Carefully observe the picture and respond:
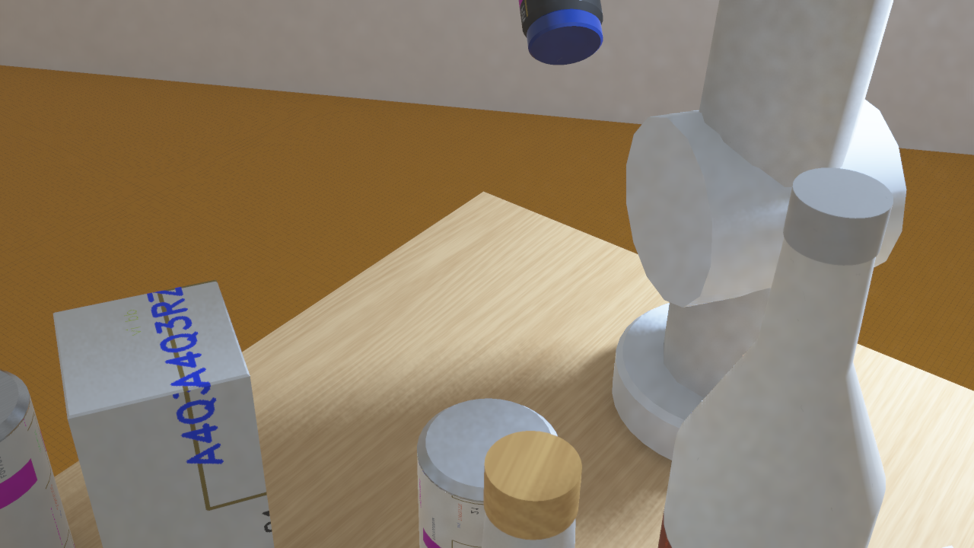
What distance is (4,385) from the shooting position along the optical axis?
0.525m

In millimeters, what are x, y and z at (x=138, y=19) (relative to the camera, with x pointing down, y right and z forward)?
(-616, -844, 2652)

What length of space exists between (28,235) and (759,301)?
73.84 inches

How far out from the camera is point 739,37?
532 millimetres

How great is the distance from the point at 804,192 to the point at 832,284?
0.030 m

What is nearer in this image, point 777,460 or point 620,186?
point 777,460

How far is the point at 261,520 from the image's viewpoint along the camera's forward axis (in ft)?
1.520

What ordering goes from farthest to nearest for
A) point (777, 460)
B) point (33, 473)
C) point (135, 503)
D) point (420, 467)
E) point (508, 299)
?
1. point (508, 299)
2. point (33, 473)
3. point (420, 467)
4. point (135, 503)
5. point (777, 460)

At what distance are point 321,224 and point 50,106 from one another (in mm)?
866

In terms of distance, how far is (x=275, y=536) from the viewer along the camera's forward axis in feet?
1.998

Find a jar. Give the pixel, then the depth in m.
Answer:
(561, 29), 0.813 m

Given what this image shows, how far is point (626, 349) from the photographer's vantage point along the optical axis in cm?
69.3

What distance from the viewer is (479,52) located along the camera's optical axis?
8.378 feet

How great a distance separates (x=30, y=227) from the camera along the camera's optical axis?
2.183 metres

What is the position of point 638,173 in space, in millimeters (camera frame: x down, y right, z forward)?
(-57, 87, 628)

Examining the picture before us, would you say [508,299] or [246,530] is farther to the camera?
[508,299]

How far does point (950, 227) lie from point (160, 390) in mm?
2123

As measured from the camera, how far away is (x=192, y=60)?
2692 millimetres
